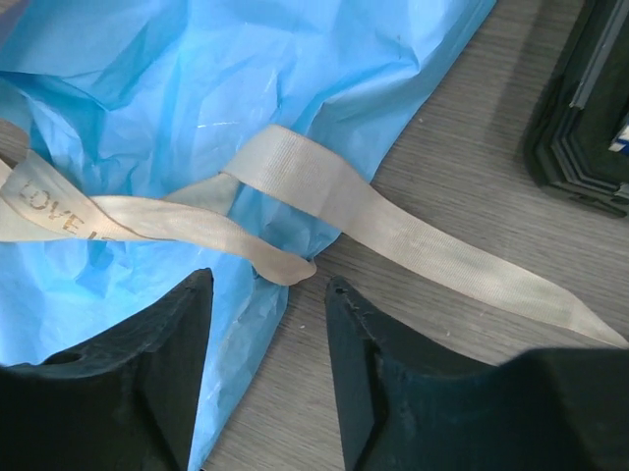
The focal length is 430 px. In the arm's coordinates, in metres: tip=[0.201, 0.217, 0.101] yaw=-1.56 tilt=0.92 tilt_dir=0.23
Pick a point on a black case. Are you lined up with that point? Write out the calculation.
Black case: at (590, 176)
Going straight down, the gripper lands at: (280, 280)
Error right in the picture ≈ 0.114 m
Error up in the picture ≈ 0.040 m
Picture right, in the arm's axes = (cos(yaw), sin(yaw)) = (cos(-1.56), sin(-1.56)) = (0.011, -1.000)
Picture up, in the arm's axes = (-sin(yaw), cos(yaw)) = (1.000, 0.011)
Move = error right × picture right + error up × picture up = 0.114 × (0.011, -1.000) + 0.040 × (1.000, 0.011) = (0.041, -0.114) m
New position = tip + move = (0.201, 0.217) + (0.041, -0.114) = (0.242, 0.103) m
Length of the move = √(0.041² + (-0.114)²) = 0.121 m
Lined up (within 0.02 m)? 0.121 ≥ 0.02, so no
